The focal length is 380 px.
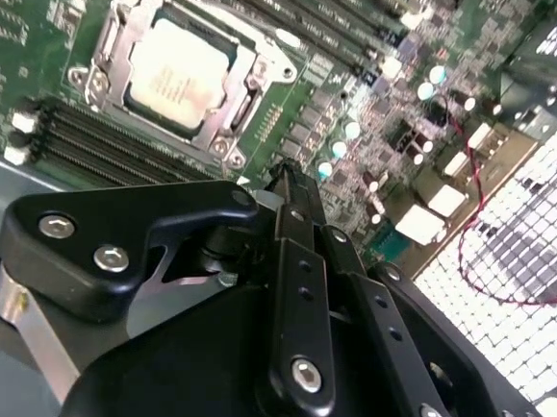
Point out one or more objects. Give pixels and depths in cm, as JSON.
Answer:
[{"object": "socket", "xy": [249, 58], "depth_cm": 19.0}, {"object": "cpu", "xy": [179, 74], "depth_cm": 19.0}]

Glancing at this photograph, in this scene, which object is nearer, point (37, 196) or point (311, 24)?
point (37, 196)

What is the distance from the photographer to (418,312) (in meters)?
0.11

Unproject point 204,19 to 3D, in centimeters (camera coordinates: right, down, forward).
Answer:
(-3.6, -9.1, 18.3)

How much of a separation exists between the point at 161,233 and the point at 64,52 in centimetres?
15.5

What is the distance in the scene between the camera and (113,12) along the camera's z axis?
178 mm

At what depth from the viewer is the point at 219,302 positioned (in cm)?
8.1

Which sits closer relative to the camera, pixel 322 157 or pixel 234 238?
pixel 234 238

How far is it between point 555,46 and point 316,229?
0.481 ft

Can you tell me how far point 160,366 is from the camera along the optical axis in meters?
0.06

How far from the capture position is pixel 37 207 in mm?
74

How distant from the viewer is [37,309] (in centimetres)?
6.9

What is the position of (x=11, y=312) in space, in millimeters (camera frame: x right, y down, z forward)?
(-55, 21, 76)

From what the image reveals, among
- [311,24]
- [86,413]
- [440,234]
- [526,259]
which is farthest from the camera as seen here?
[440,234]

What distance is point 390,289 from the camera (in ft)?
0.37

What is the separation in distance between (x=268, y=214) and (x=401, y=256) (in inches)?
5.56

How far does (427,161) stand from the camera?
0.739ft

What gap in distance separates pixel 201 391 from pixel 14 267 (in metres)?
0.04
